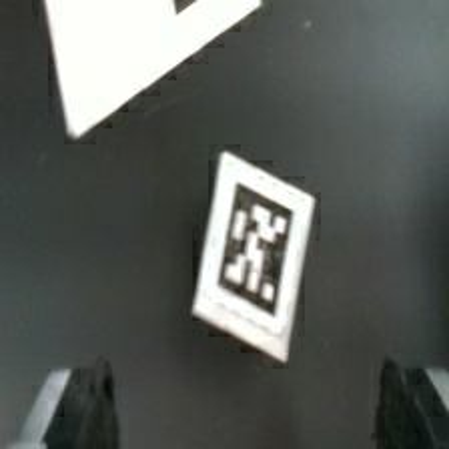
State whether the small tagged block at (x=259, y=223) lies to the right or left of the tagged white cube at (x=107, y=53) as seen in the image. Right.
Does the small tagged block at (x=259, y=223) have a width smaller than 1 cm? No.
To place the tagged white cube at (x=107, y=53) at the small tagged block at (x=259, y=223), would a person move it down or up in the picture? Down.
